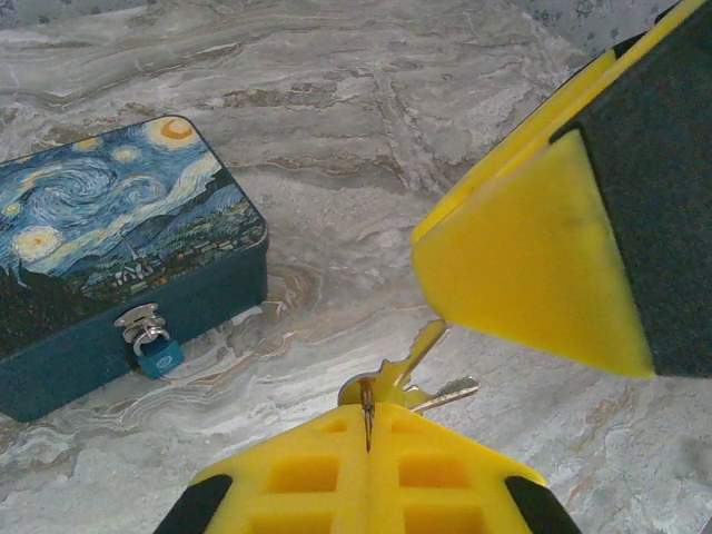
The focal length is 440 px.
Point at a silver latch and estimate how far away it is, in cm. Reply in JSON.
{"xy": [141, 325], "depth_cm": 24.3}
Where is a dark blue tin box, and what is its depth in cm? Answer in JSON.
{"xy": [125, 219], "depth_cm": 25.0}
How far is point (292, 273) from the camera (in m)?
0.33
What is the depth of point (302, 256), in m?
0.34
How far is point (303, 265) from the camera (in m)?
0.34
